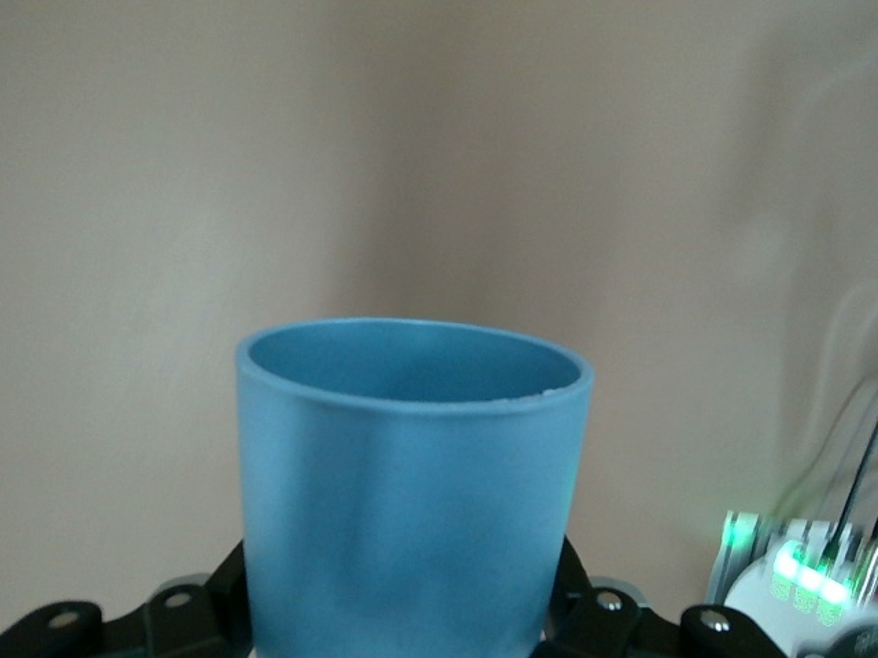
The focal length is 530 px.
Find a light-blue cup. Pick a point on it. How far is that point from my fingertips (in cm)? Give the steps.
Where the fingertips would meet: pixel (409, 535), depth ≈ 16.4 cm
Light-blue cup: pixel (409, 446), depth ≈ 12.4 cm
Forward = object depth - fingertip depth = 12.4 - 16.4 = -4.0 cm
Right of the fingertips ≈ 0.2 cm
Down from the fingertips ≈ -3.6 cm
Distance = √(forward² + right² + down²) = √((-4.0)² + 0.2² + (-3.6)²) = 5.4 cm
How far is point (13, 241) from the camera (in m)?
0.393
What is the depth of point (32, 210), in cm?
39.5
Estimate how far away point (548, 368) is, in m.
0.193
